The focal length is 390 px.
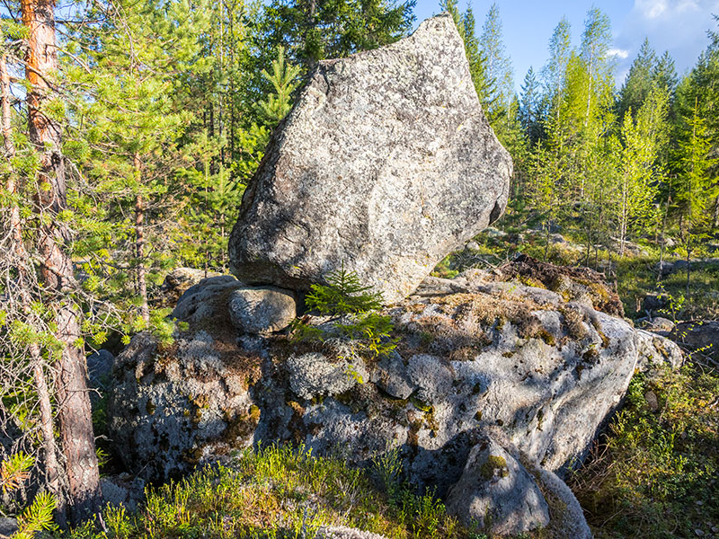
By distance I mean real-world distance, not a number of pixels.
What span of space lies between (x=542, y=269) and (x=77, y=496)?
976cm

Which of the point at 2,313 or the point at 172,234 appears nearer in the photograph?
the point at 2,313

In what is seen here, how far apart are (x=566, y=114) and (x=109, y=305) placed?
36882 mm

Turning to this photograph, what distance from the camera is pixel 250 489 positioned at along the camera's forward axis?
4.71 meters

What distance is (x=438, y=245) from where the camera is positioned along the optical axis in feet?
23.6

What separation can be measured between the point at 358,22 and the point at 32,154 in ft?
42.4

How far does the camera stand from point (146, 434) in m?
5.95

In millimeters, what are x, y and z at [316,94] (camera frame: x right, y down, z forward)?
(-702, -2867, 6436)

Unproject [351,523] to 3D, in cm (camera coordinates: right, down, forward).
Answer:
(-9, 293, 453)

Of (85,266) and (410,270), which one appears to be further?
(410,270)

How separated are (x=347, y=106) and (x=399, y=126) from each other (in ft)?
3.18

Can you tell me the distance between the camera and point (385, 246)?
6722 mm

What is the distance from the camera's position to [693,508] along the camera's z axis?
5.99 m

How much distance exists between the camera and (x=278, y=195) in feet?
20.7

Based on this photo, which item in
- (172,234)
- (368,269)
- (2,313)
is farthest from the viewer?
(172,234)

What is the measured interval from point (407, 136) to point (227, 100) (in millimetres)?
15173

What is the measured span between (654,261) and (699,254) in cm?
200

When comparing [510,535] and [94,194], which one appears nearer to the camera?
[510,535]

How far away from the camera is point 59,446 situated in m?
5.33

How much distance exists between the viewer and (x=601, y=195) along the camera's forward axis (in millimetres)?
21235

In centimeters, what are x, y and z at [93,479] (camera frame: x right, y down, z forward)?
(-363, 286, 533)

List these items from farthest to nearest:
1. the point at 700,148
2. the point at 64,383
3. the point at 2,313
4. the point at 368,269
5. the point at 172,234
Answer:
the point at 700,148 → the point at 172,234 → the point at 368,269 → the point at 64,383 → the point at 2,313

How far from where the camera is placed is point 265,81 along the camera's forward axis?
51.2 ft
